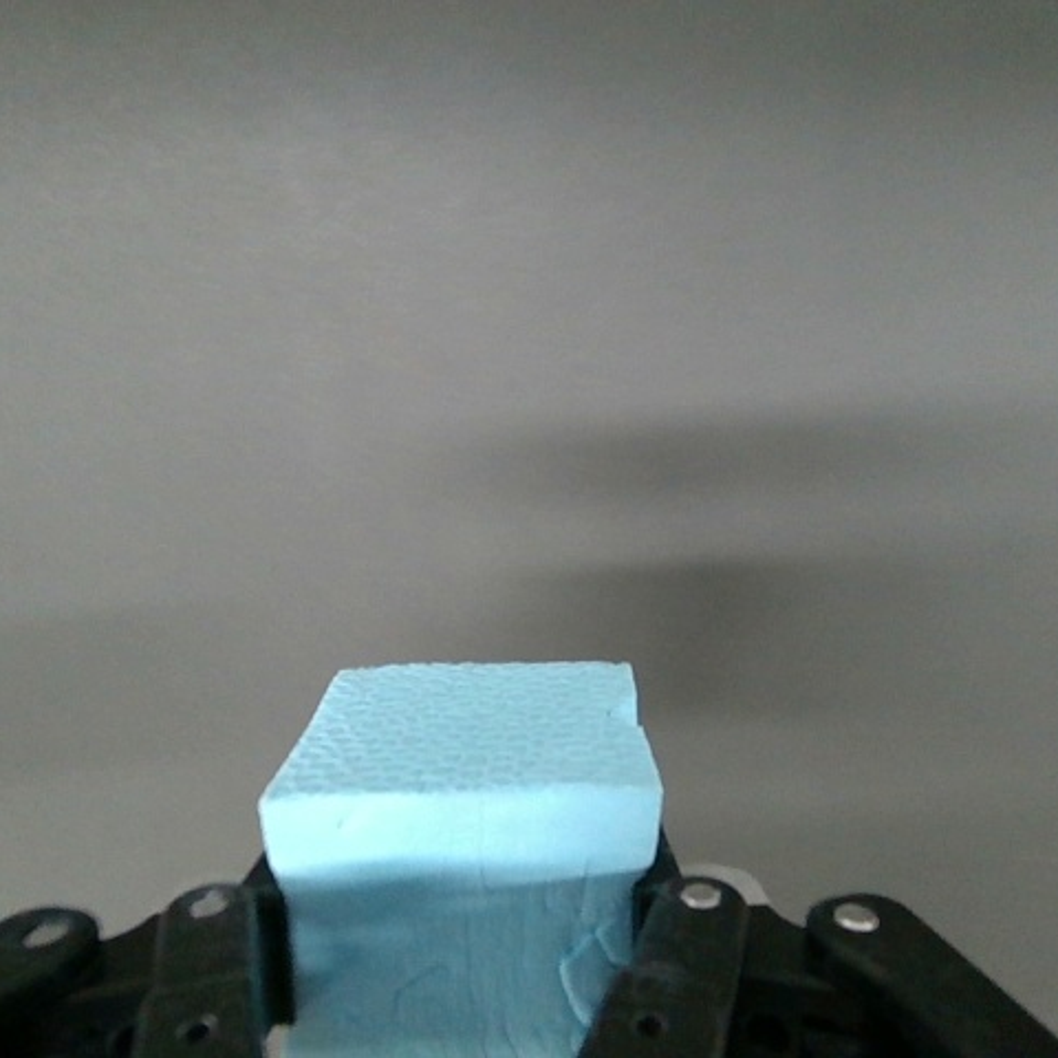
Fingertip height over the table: 21.3 cm.
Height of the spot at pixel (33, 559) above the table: 0.0 cm.
